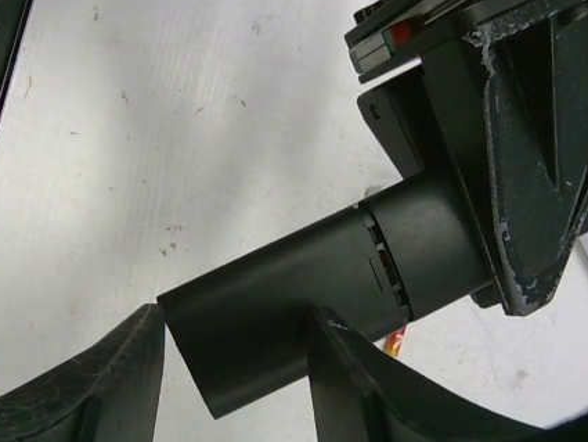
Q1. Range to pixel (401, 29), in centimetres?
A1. 15.7 cm

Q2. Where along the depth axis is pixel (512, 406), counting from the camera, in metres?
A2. 0.471 m

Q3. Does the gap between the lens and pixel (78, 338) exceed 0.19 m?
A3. yes

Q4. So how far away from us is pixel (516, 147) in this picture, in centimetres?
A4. 15.2 cm

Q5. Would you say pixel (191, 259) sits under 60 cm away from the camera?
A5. yes

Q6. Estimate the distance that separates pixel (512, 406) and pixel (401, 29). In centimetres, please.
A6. 40.9 cm

